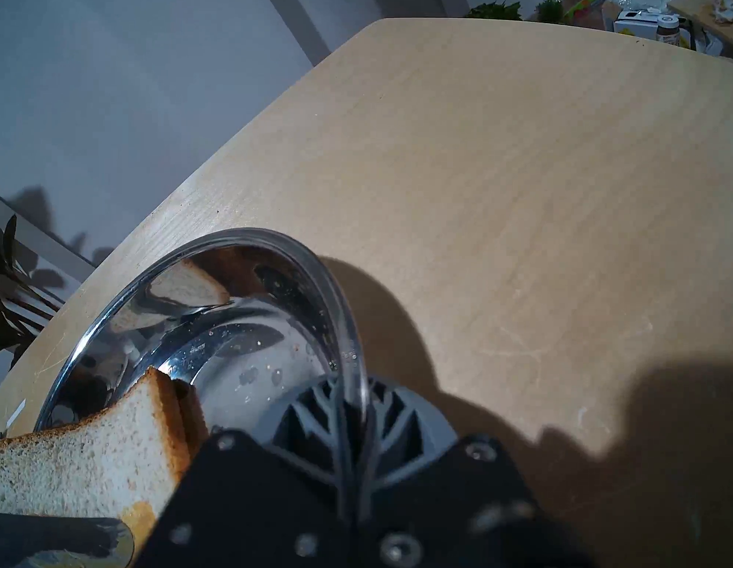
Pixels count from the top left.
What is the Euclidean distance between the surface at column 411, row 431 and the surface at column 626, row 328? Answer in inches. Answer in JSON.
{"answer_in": 2.9}
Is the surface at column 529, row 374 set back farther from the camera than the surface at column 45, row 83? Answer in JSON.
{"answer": false}
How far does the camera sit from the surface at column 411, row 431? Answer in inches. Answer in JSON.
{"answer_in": 3.1}
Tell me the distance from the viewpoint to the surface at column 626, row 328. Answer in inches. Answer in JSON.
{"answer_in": 4.0}
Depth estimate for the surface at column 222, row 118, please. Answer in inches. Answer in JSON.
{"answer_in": 51.0}
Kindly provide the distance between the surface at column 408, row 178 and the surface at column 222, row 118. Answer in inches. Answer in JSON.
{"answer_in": 54.2}
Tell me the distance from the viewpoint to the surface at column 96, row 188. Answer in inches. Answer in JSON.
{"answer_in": 52.5}
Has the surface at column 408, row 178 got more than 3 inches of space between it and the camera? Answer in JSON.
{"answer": true}
